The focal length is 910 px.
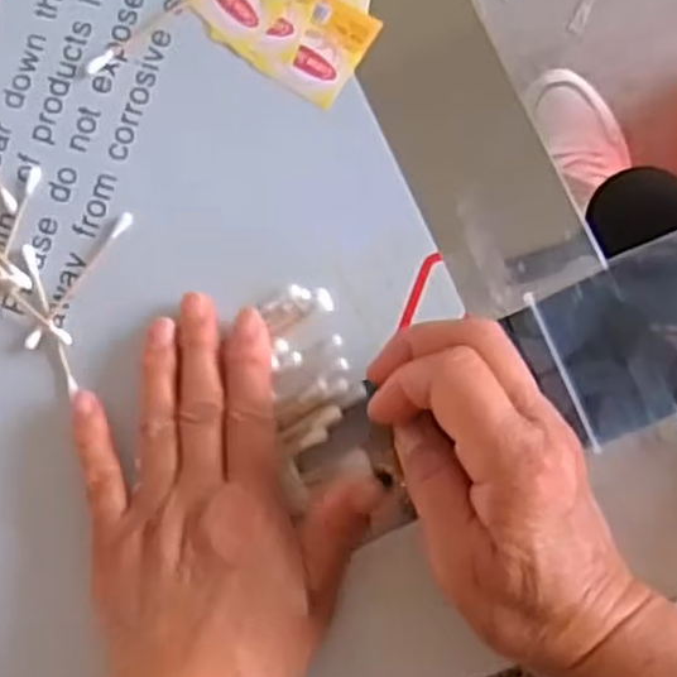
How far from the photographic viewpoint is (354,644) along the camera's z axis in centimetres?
37.1

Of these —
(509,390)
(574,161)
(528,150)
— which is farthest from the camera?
(574,161)

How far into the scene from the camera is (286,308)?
0.381 m

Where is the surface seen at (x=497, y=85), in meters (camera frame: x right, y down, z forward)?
(0.064, -0.104, 0.378)

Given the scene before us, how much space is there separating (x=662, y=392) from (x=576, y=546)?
0.085m

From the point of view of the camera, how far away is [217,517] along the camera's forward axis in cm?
34.8

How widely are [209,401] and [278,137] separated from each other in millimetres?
117

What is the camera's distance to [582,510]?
30.9 cm

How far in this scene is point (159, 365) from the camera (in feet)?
1.215

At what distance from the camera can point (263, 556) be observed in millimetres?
345

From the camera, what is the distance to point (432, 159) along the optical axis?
38.1cm

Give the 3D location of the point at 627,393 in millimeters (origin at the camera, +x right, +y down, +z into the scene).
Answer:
(111, 21, 361)

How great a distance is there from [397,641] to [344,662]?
0.91 inches

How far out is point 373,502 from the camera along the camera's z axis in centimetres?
35.3

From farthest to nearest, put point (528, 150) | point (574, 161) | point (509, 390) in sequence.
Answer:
point (574, 161), point (528, 150), point (509, 390)

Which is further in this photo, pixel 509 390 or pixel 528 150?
pixel 528 150

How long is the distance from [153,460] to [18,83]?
0.599 ft

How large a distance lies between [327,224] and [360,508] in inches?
4.70

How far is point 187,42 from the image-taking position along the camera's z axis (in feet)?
1.298

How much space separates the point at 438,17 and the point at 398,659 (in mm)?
265

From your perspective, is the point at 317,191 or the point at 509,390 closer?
the point at 509,390

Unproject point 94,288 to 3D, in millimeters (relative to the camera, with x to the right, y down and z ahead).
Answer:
(-107, -22, 391)

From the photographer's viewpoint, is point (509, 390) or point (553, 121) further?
point (553, 121)
